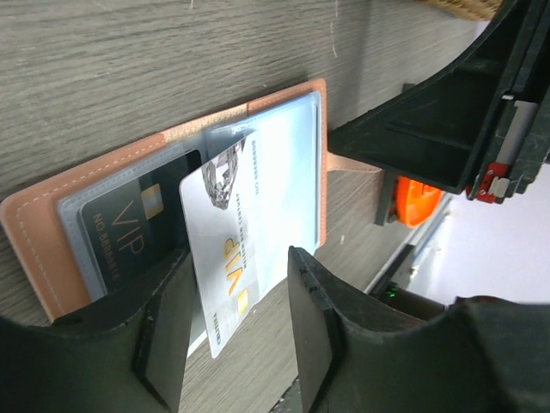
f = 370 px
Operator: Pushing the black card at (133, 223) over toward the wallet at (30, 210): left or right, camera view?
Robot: Left.
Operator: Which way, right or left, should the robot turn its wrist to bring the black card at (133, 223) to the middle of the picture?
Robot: Left.
